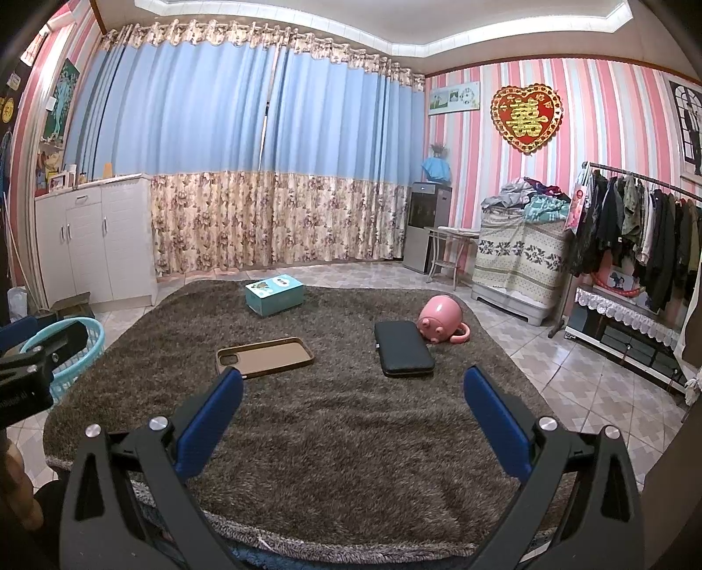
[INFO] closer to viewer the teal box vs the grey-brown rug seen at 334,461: the grey-brown rug
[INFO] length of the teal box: 0.127 meters
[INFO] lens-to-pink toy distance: 0.472 meters
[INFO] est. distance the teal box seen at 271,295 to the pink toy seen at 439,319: 0.327 meters
